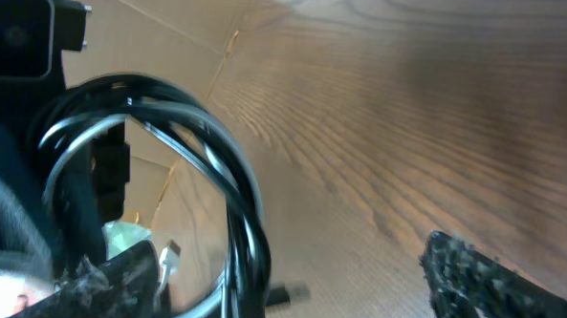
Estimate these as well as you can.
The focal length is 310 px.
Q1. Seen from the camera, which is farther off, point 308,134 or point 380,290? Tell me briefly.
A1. In this photo, of point 308,134 and point 380,290, the more distant one is point 308,134.

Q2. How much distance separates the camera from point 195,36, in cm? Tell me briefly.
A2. Point 195,36 is at a depth of 87.1 cm.

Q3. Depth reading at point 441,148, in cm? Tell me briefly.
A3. From the lens, point 441,148 is about 25.1 cm away.

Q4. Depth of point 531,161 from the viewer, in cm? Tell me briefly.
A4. Point 531,161 has a depth from the camera of 19.7 cm.

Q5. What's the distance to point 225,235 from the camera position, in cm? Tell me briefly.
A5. From where the picture was taken, point 225,235 is about 52.4 cm away.

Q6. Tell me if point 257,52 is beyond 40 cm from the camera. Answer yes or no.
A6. yes

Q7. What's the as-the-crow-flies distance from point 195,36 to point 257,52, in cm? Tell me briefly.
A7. The distance separating point 195,36 and point 257,52 is roughly 27.8 cm.

